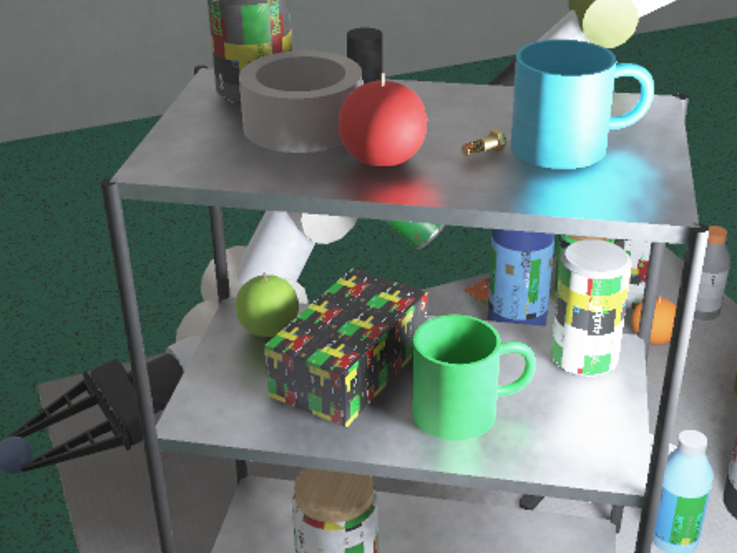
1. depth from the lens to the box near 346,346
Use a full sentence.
The distance between the camera and the box near 346,346 comes out to 39.8 inches.
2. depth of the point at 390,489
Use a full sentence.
The distance between the camera and the point at 390,489 comes out to 52.7 inches.
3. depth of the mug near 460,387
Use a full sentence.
The distance between the camera and the mug near 460,387 comes out to 37.8 inches.
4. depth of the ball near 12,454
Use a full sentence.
The distance between the camera and the ball near 12,454 comes out to 49.1 inches.
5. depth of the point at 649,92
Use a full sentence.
The distance between the camera and the point at 649,92 comes out to 34.4 inches.
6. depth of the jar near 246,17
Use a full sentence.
The distance between the camera and the jar near 246,17 comes out to 36.4 inches.
